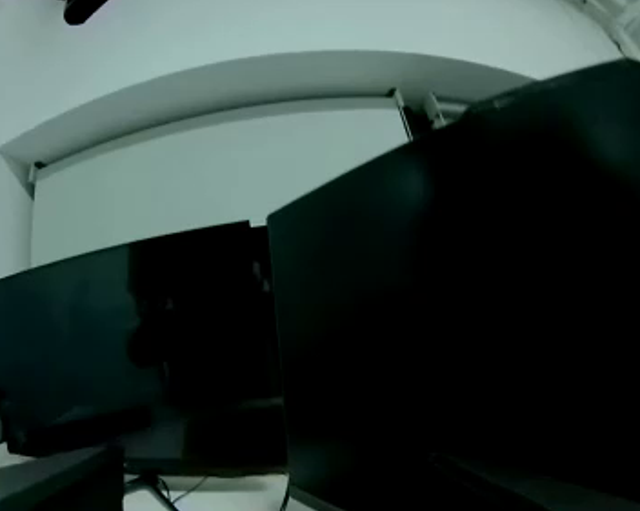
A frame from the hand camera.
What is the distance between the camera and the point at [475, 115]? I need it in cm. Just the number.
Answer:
17.1
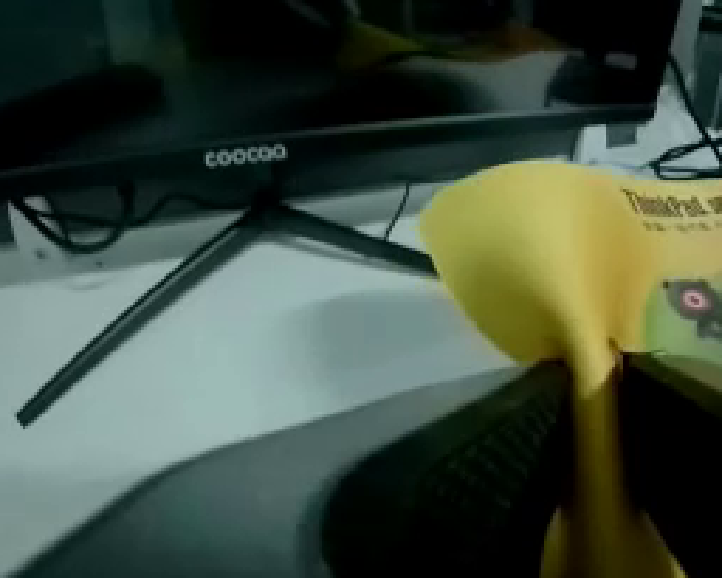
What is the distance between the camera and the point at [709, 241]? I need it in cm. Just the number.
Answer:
14.0
